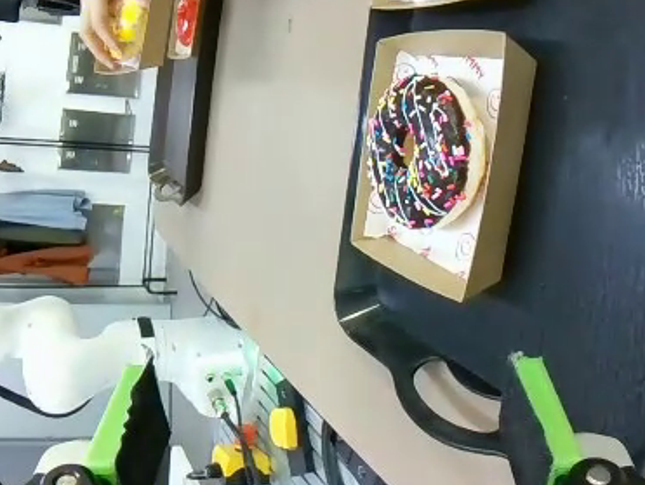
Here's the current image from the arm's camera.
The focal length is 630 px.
Q1. I'd like the distance from the camera to the spot at pixel [465, 141]. (in cm)
A1. 32.7 cm

Q2. How far from the camera would you say the spot at pixel [524, 329] is, in cm?
A2. 33.3 cm

Q3. The spot at pixel [171, 280] and the spot at pixel [576, 136]: which of them is farther from the lens?
A3. The spot at pixel [171, 280]

Q4. How much depth separates the spot at pixel [607, 270] from the spot at pixel [98, 80], in cm?
A4. 385.0 cm

Q5. What's the range from the camera to the spot at pixel [26, 259], in cm?
A5. 421.4 cm

Q6. Any idea how far the spot at pixel [607, 270] is from the spot at pixel [171, 280], in cm?
A6. 463.9 cm

